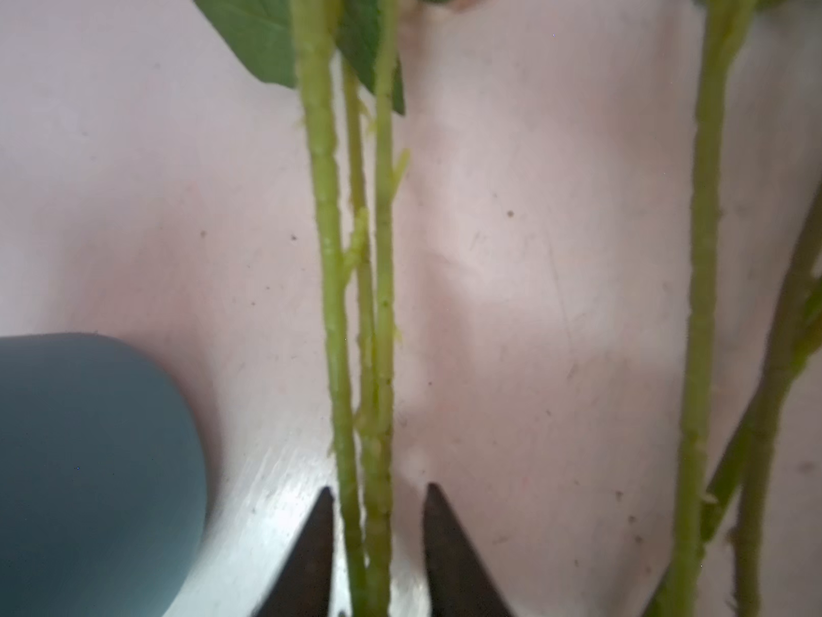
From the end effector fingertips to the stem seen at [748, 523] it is 9.5 centimeters.
